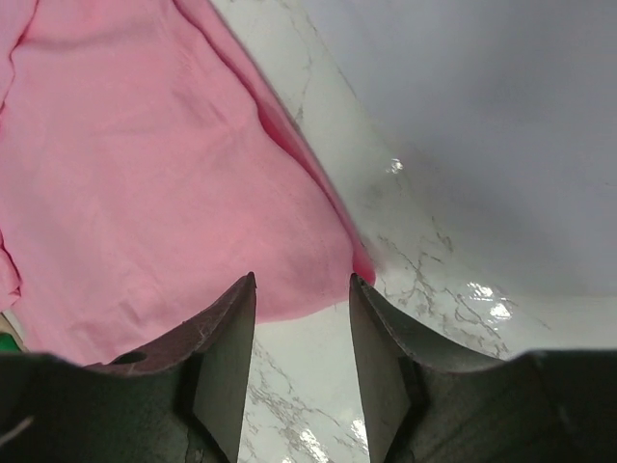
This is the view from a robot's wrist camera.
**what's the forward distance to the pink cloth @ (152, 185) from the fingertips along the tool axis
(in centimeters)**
9.1 cm from the fingertips.

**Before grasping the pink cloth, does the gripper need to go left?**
yes

